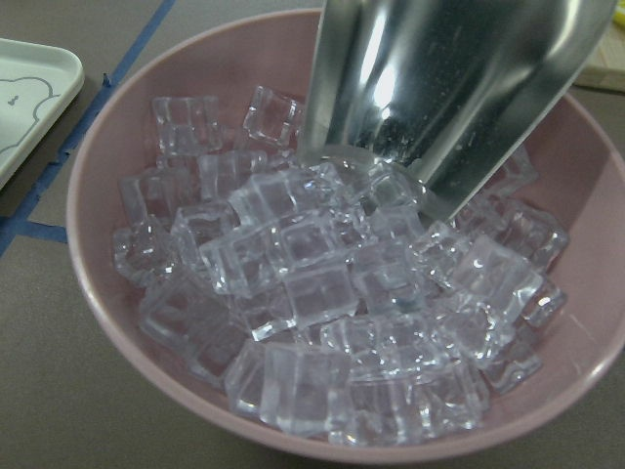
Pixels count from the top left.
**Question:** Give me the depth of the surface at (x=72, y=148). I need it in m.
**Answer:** 0.296 metres

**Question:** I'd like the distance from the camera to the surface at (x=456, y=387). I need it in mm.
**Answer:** 160 millimetres

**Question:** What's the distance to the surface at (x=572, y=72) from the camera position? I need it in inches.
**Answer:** 6.4 inches

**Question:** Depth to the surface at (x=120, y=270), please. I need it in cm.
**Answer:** 16.5 centimetres

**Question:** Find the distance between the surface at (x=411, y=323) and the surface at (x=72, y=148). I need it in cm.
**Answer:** 24.8 centimetres

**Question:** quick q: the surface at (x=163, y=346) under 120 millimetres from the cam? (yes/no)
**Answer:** No

